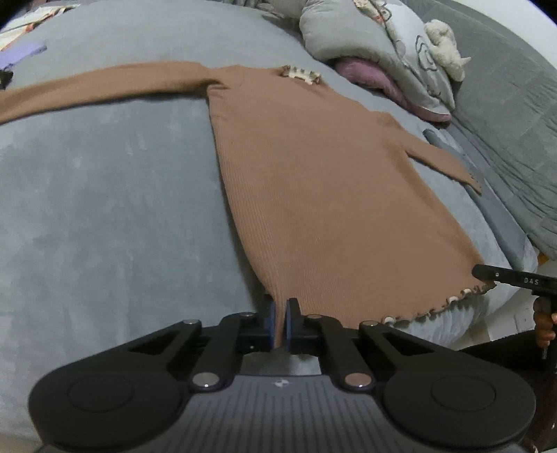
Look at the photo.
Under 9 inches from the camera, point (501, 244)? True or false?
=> false
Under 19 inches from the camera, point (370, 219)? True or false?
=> true
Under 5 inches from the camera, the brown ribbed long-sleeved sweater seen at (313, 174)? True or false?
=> false
